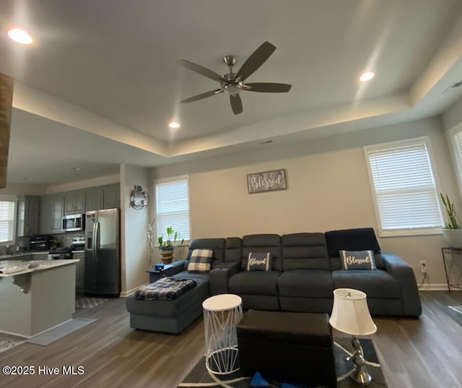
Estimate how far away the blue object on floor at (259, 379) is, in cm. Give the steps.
Edges: (249, 384), (268, 384)
Actual span ≈ 15.1 cm
Span in the image = 268 - 249 = 19 px
Focal length ≈ 230 px
Distance = focal length × actual span / span in the image = 230 × 15.1 / 19 = 182.8 cm
